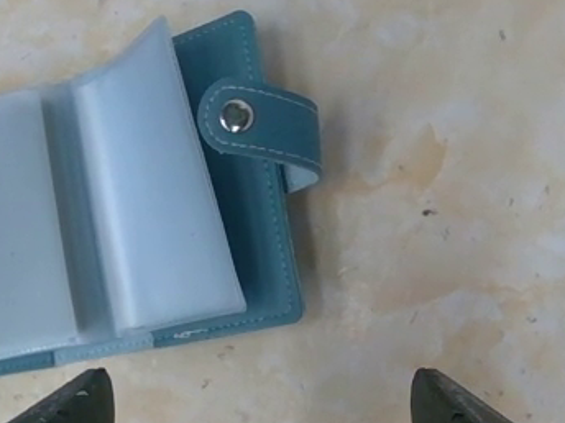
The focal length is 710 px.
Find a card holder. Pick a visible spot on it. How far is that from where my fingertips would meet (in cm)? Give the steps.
Where the fingertips would meet: pixel (262, 383), depth: about 14.9 cm
Card holder: pixel (94, 186), depth: about 25.1 cm
Ahead = object depth - fingertip depth = 25.1 - 14.9 = 10.2 cm
Right of the fingertips: about -6.2 cm
Down from the fingertips: about -5.6 cm
Total distance = sqrt(ahead^2 + right^2 + down^2) = sqrt(10.2^2 + (-6.2)^2 + (-5.6)^2) = 13.2 cm
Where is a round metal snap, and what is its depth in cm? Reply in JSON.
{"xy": [235, 117], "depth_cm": 20.6}
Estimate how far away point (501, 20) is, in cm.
22.7
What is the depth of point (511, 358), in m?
0.223
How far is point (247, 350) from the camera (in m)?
0.246
